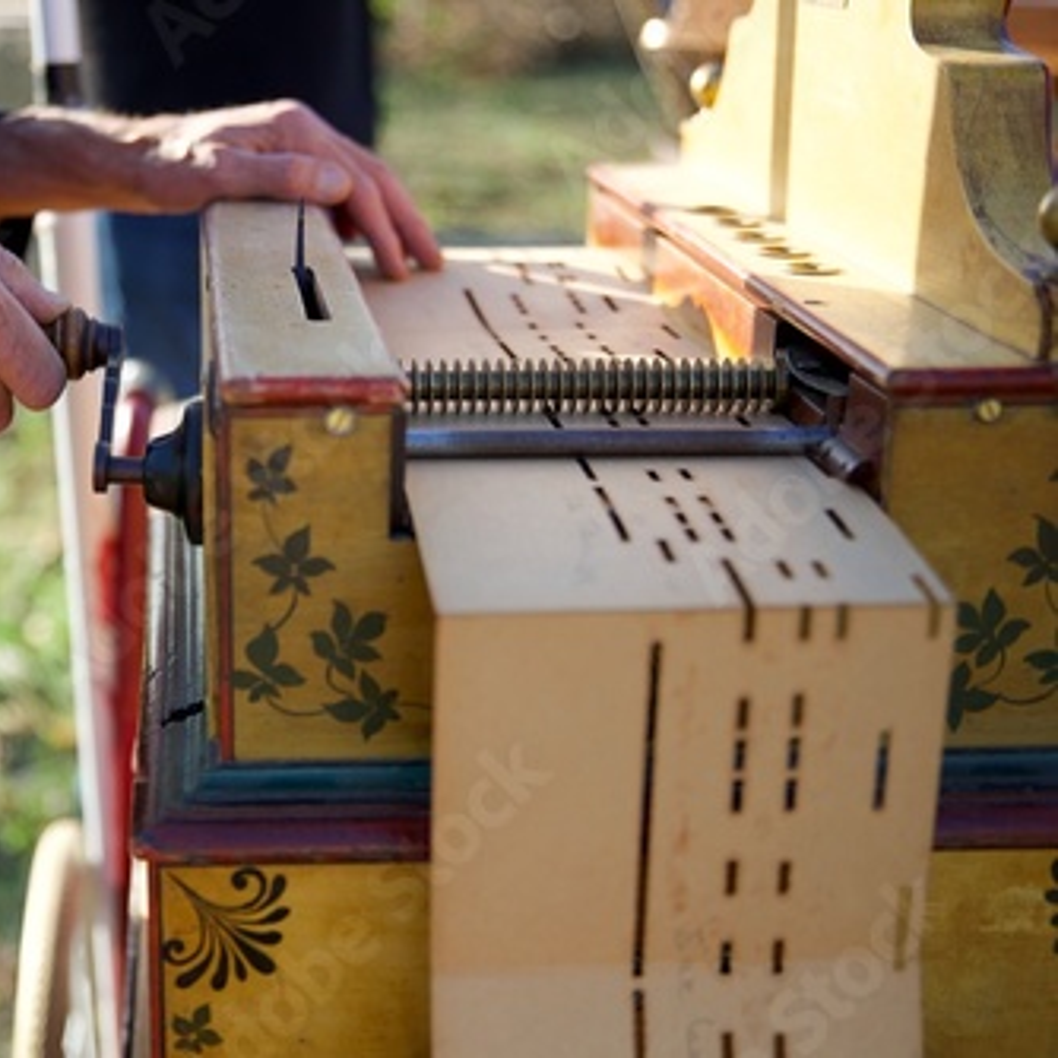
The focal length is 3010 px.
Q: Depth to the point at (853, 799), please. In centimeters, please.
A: It's roughly 96.5 cm from the lens.
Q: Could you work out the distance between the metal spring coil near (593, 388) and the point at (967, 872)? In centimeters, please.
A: Estimated: 21.7 cm.
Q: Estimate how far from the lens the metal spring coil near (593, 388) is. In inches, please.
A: Estimated at 42.9 in.
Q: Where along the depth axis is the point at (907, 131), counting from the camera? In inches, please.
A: 42.9 in, roughly.
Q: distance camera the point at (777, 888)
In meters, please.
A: Close to 0.974 m.
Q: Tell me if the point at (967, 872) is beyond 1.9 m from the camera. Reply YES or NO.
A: NO
